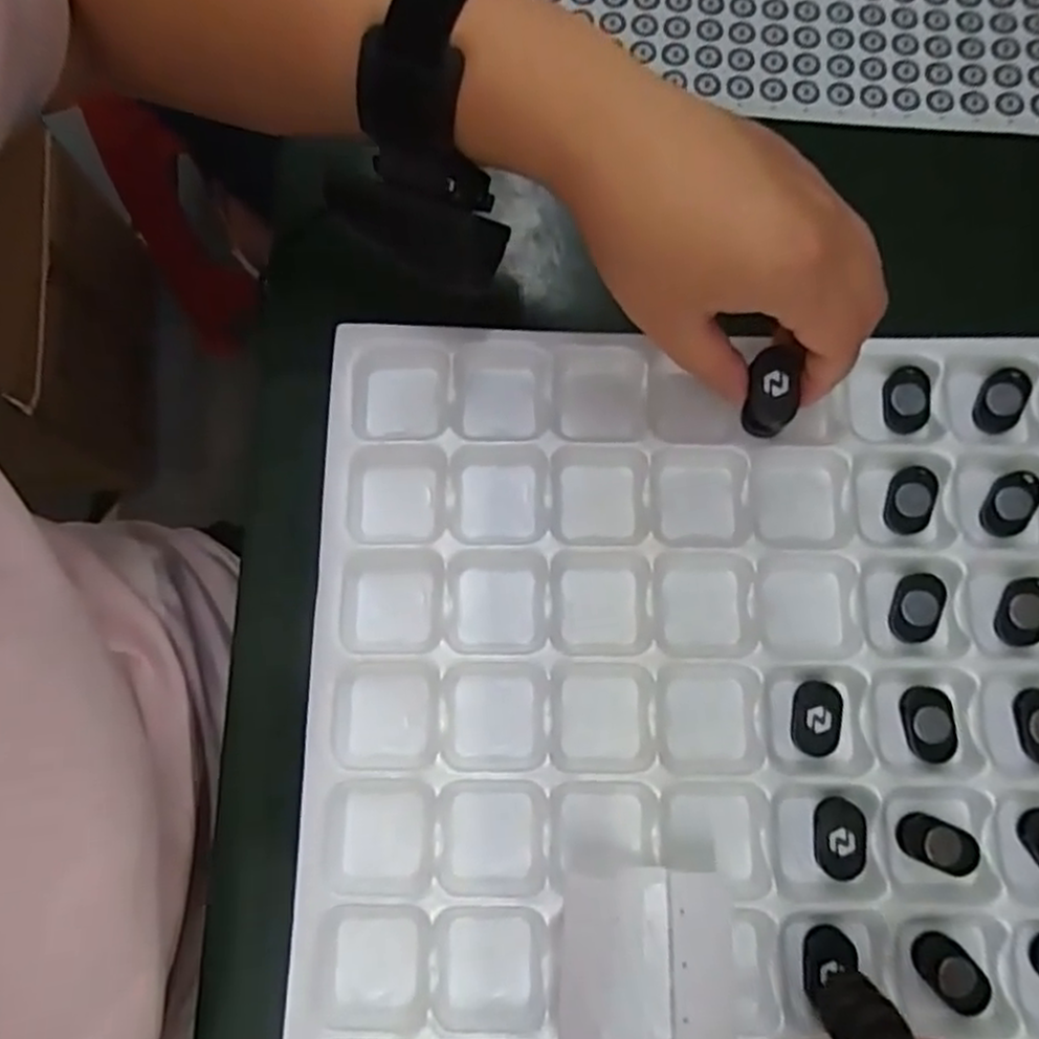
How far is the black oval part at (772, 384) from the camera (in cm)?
30.7
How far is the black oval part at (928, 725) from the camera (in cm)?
30.9
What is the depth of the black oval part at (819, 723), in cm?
31.1
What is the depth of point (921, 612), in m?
0.315
